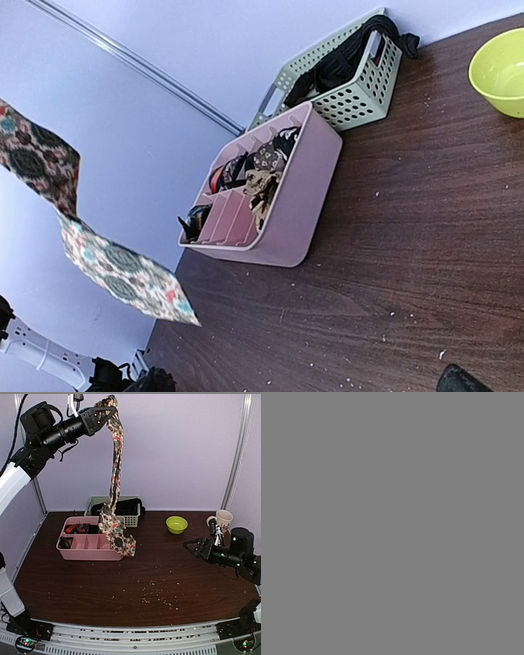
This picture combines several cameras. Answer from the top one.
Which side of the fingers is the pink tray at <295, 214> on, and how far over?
8 millimetres to the left.
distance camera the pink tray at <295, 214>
About 395 millimetres.
